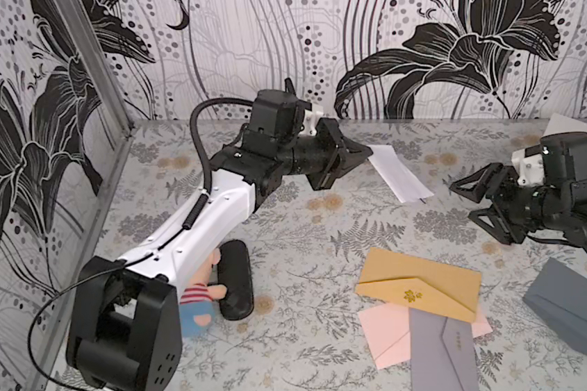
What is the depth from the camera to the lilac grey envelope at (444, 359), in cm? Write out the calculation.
Edges: (411, 359), (477, 359)
Actual size ≈ 11.3 cm
Size in the image = 477 - 411 = 66 px
Focal length ≈ 510 px
Distance from the camera = focal length · actual size / size in the image = 510 · 11.3 / 66 = 87.3 cm
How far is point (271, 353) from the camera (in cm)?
88.4
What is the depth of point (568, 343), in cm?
87.2
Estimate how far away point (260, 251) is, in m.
1.014
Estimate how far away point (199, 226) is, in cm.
54.2
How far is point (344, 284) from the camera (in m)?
0.964
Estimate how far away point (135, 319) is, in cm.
45.9
